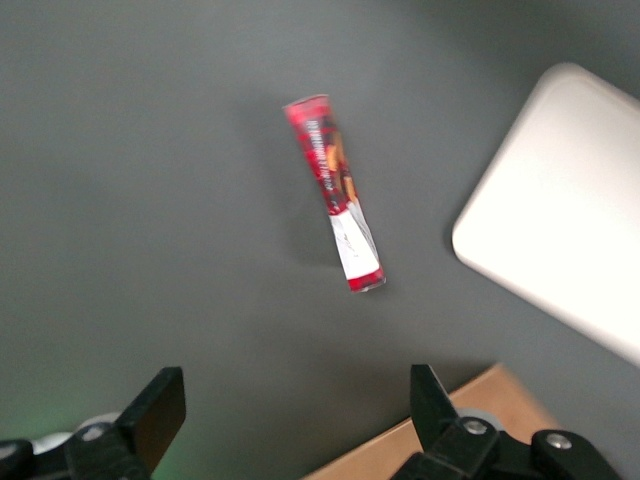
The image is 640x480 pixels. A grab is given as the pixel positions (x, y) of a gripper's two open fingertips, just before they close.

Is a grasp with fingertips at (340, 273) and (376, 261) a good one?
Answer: No

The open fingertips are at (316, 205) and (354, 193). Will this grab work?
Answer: Yes

